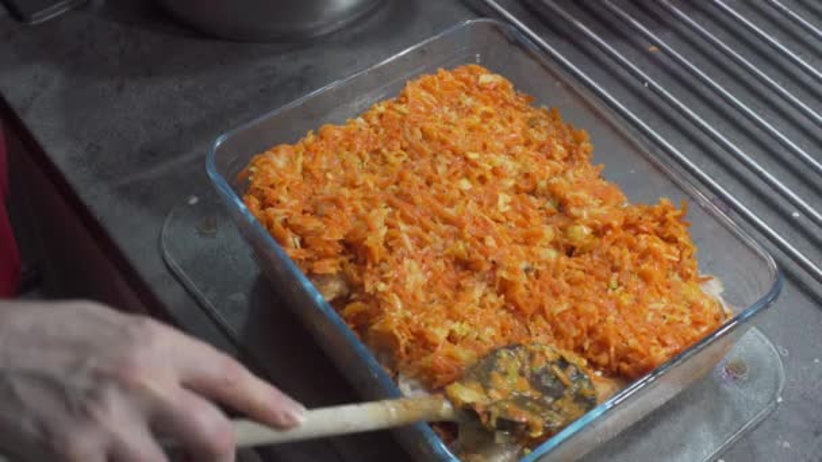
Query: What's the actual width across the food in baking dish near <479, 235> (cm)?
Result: 18.6 centimeters
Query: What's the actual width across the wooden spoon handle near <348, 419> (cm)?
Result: 1.3 centimeters
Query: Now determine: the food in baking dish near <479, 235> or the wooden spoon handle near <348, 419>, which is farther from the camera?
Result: the food in baking dish
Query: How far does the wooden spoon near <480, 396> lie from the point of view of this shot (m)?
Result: 0.661 meters
